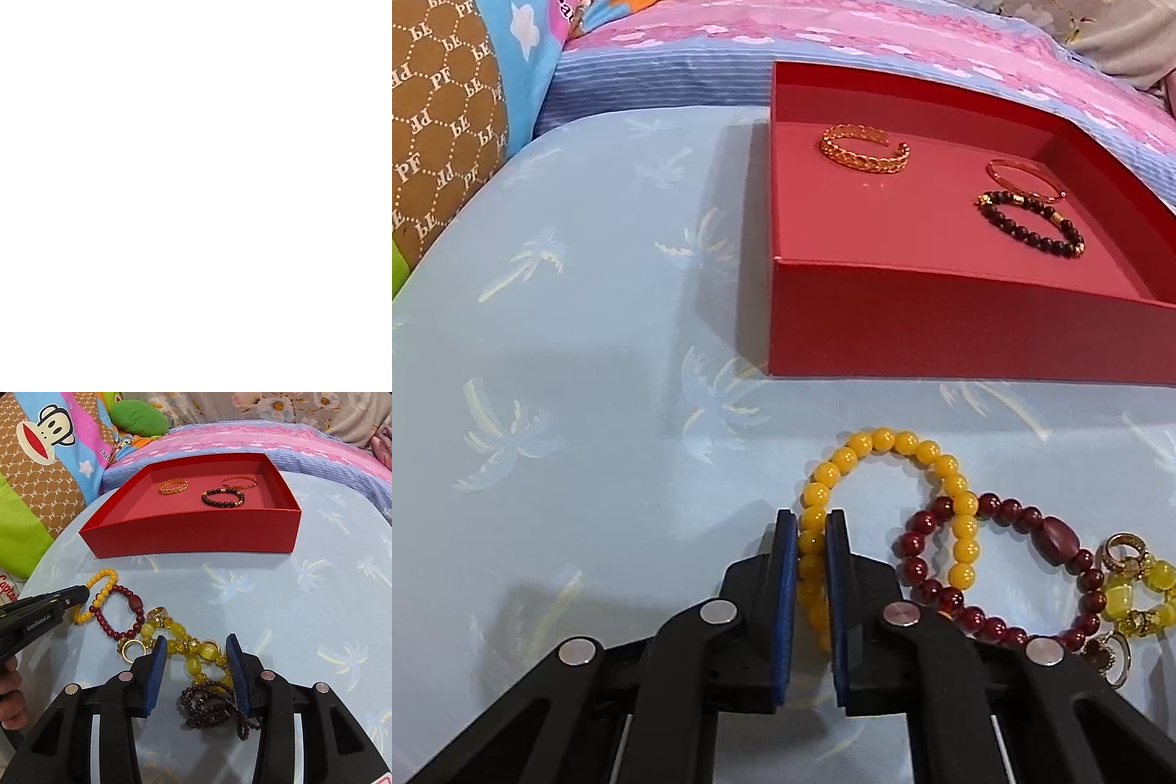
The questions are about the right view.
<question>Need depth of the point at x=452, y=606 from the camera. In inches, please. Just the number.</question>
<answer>4.0</answer>
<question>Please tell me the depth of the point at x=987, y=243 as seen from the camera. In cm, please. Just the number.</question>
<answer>22.0</answer>
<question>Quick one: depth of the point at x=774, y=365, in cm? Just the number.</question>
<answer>15.2</answer>
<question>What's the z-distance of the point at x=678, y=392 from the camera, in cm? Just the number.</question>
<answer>15.2</answer>
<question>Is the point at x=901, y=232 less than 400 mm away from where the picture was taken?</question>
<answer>yes</answer>
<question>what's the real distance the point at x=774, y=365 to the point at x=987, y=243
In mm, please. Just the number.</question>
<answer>147</answer>
